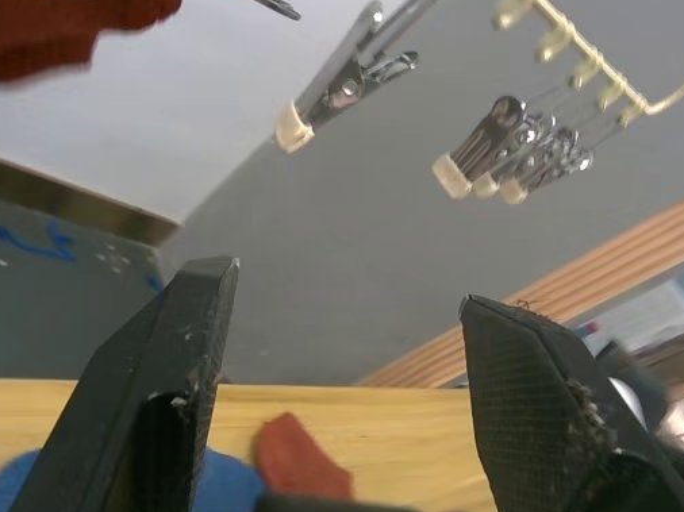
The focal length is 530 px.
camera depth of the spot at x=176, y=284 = 0.079 meters
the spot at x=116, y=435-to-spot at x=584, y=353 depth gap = 0.020 meters
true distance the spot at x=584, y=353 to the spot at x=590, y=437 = 0.016 meters
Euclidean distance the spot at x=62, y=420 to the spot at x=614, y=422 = 0.067 meters
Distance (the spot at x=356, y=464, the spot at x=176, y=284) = 0.363 meters
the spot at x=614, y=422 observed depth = 0.066 meters
